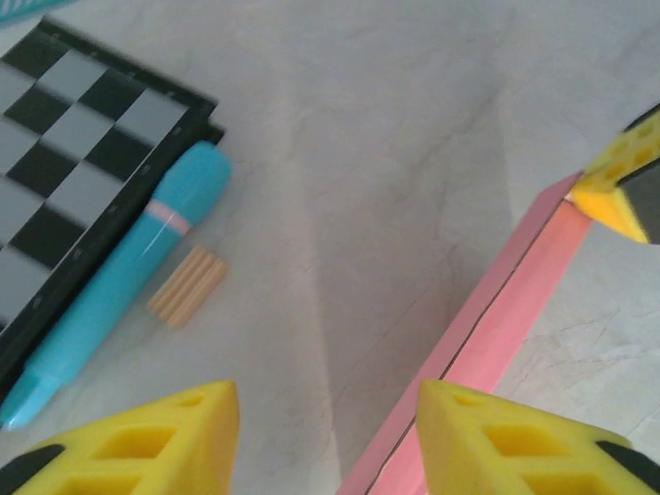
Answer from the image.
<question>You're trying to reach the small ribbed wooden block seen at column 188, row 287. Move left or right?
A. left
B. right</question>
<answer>A</answer>
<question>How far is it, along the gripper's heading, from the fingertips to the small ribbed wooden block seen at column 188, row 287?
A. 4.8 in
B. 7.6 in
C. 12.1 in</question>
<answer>B</answer>
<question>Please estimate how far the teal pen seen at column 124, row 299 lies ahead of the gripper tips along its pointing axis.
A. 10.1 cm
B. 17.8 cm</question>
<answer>B</answer>
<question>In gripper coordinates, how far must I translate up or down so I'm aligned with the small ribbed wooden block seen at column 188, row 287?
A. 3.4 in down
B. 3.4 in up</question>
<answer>A</answer>
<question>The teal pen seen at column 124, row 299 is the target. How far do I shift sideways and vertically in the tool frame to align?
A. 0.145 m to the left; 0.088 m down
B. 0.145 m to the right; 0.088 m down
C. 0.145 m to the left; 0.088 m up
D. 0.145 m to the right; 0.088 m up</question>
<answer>A</answer>
